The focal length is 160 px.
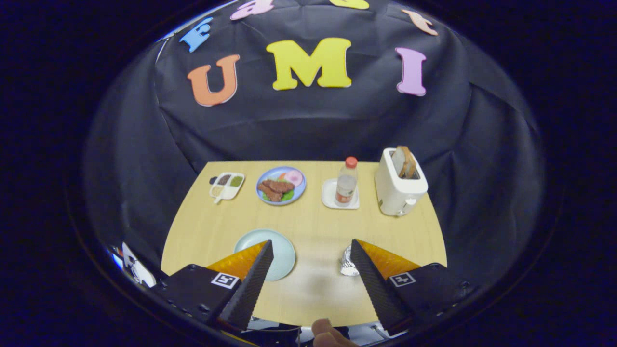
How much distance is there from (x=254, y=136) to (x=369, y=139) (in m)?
0.60

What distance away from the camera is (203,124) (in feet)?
2.24

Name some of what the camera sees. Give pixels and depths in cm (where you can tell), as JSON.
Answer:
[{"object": "wooden table", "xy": [308, 289], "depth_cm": 32.5}, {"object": "pale plate", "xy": [282, 248], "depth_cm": 42.7}, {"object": "wire cutlery holder", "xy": [348, 261]}, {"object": "toaster", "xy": [398, 188], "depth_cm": 38.6}]

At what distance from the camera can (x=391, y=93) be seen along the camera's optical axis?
534mm

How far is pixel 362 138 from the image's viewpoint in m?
0.74

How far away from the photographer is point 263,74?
51.4 cm

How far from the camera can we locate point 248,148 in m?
0.82

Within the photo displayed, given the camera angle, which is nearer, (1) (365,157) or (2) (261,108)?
(2) (261,108)

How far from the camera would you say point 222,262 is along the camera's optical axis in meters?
0.08

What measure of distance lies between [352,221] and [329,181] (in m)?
0.21

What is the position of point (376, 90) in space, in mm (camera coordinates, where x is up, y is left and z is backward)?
(438, -280, -538)

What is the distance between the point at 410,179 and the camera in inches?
16.86

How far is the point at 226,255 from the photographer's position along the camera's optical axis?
0.40 m

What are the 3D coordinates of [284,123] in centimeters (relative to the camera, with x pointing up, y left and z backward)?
(29.8, 13.8, -70.7)

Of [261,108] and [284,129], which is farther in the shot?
[284,129]

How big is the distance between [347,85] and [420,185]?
536 millimetres

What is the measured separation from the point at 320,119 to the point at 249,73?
17.17 inches

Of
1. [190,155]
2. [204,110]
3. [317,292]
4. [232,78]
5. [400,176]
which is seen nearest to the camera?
[317,292]
